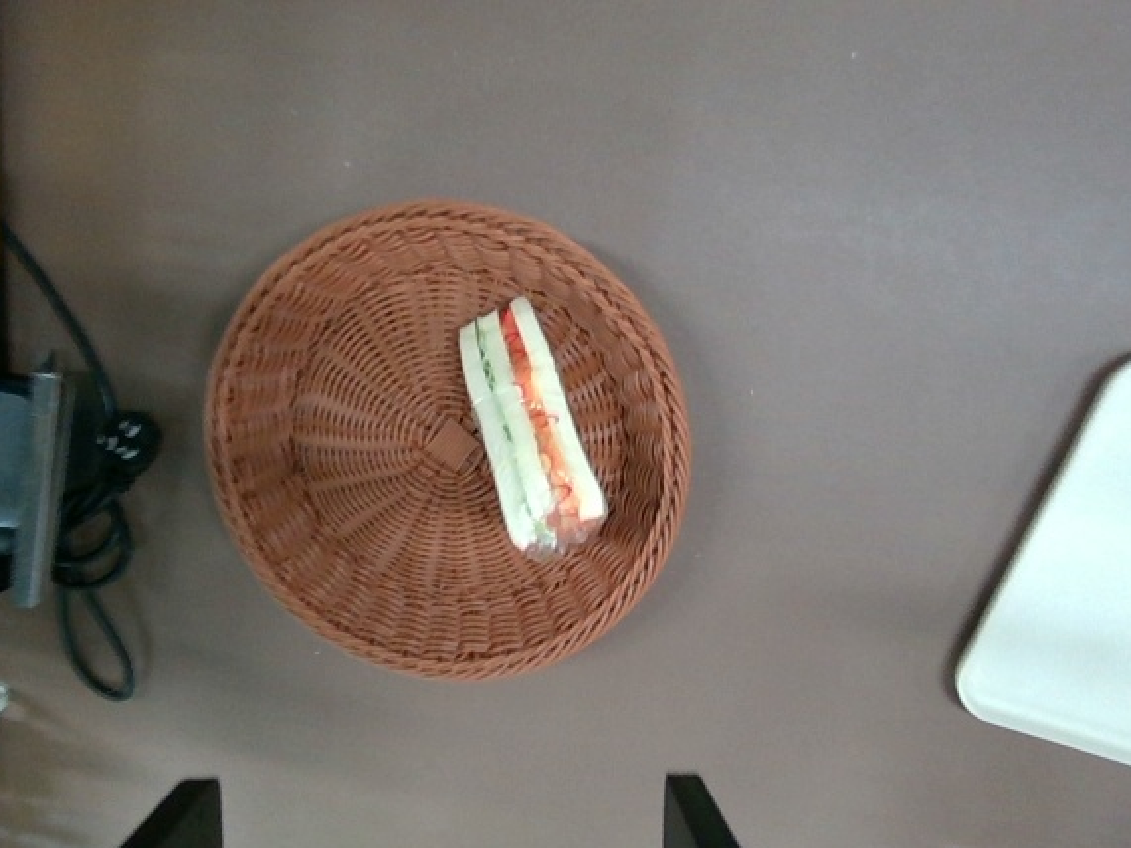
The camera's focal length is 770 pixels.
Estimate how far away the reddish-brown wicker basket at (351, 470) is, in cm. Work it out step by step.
Actual span: about 28.8 cm
Opposite edges: (206, 440), (688, 440)
Apparent span = 688 - 206 = 482 px
Depth = focal length * actual span / apparent span = 770 * 28.8 / 482 = 46.0 cm
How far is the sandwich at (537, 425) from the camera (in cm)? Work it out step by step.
Actual span: about 4.7 cm
Opposite edges: (486, 445), (569, 414)
Apparent span = sqrt((569 - 486)^2 + (445 - 414)^2) = 89 px
Depth = focal length * actual span / apparent span = 770 * 4.7 / 89 = 40.7 cm
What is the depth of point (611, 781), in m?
0.577
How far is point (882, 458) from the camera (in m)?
0.492
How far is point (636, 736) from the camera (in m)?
0.564
